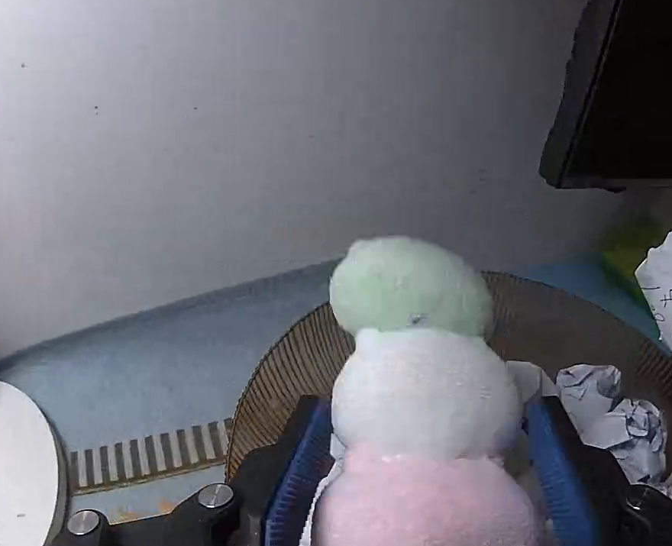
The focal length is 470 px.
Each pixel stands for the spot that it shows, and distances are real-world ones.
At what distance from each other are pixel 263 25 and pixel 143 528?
0.221 meters

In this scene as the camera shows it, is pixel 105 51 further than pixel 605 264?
No

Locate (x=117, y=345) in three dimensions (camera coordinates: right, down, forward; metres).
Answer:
(-0.151, 0.047, 0.293)

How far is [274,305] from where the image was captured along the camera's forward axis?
1.047 ft

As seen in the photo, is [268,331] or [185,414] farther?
[268,331]

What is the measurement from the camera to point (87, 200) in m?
0.237

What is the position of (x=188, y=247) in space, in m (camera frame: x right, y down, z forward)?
(-0.091, -0.016, 0.279)

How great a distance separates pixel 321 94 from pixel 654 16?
0.579ft

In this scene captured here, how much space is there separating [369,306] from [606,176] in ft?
0.542

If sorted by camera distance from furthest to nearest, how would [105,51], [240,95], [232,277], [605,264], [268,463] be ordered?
[605,264], [232,277], [240,95], [105,51], [268,463]

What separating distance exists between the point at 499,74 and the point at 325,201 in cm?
14.0

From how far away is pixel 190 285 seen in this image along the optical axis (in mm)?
295

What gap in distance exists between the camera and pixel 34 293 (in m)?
0.255

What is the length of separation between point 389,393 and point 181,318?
0.773ft

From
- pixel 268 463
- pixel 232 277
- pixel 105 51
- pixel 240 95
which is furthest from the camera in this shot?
pixel 232 277

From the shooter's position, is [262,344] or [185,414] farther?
[262,344]

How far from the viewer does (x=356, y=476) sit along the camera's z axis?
0.300 ft

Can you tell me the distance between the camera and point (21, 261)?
0.240 m

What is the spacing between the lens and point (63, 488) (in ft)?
0.676

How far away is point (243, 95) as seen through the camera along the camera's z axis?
23.5cm

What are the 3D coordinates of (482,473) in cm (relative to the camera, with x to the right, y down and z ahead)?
(3.0, 4.3, 9.1)

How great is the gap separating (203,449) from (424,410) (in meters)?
0.198

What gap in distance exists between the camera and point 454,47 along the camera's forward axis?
25.3 cm
